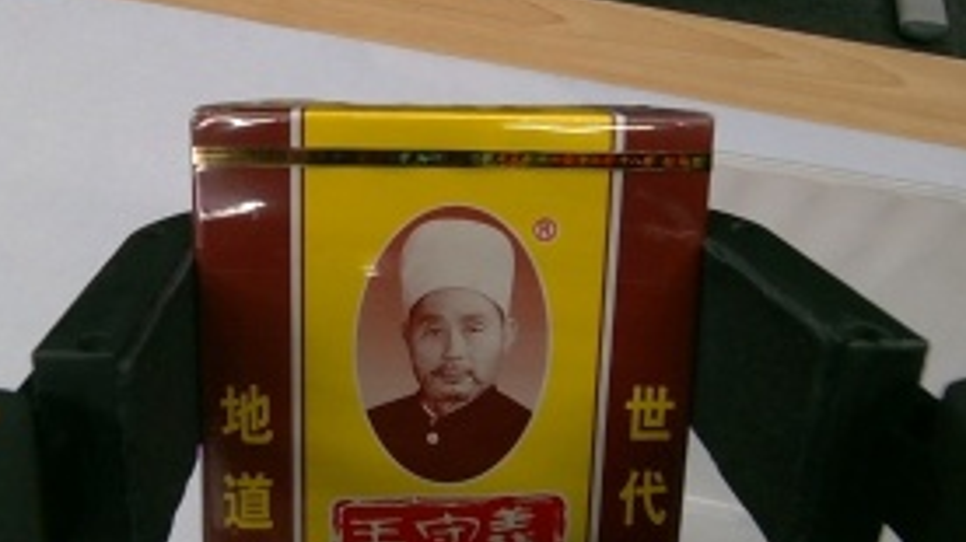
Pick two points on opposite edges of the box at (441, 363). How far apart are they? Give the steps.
True size ≈ 5.5 cm
Edges: (204, 363), (691, 363)
Apparent size = 691 - 204 = 487 px
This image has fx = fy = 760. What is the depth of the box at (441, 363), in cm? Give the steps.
Distance from the camera = focal length × true size / apparent size = 760 × 5.5 / 487 = 8.6 cm
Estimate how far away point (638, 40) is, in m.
0.336
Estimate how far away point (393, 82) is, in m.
0.298
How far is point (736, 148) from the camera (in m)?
0.279
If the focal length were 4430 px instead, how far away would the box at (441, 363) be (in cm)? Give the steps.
Distance from the camera = focal length × true size / apparent size = 4430 × 5.5 / 487 = 50.0 cm
